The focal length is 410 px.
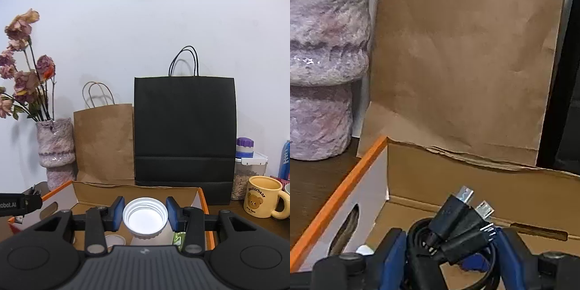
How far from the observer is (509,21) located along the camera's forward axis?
0.415 metres

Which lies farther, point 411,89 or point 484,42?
point 411,89

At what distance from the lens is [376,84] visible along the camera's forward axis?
479 millimetres

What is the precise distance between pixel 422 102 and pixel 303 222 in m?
0.190

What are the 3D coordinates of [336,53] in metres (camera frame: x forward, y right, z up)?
(0.412, -0.104, 0.095)

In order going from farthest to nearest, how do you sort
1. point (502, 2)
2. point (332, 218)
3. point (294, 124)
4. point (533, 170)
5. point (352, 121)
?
point (352, 121)
point (294, 124)
point (502, 2)
point (533, 170)
point (332, 218)

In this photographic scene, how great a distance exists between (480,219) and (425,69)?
1.028 ft

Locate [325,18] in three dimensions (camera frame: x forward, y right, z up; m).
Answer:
(0.388, -0.111, 0.126)

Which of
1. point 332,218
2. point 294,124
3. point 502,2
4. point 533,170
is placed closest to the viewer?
point 332,218

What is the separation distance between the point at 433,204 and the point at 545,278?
30.3cm

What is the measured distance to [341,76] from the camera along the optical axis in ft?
1.382

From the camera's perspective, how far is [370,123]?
485 millimetres

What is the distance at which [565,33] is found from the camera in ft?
1.490

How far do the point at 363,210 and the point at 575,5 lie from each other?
31.8 centimetres

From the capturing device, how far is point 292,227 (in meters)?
0.350

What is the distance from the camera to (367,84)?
0.509m

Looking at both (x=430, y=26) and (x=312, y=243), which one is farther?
(x=430, y=26)

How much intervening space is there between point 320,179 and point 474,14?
24.3cm

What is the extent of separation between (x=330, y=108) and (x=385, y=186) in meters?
0.121

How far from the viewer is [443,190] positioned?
0.394m

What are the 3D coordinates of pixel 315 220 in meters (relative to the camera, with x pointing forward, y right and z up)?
(0.247, -0.075, -0.048)

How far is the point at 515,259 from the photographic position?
11.5 cm

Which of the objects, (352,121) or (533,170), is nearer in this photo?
(533,170)
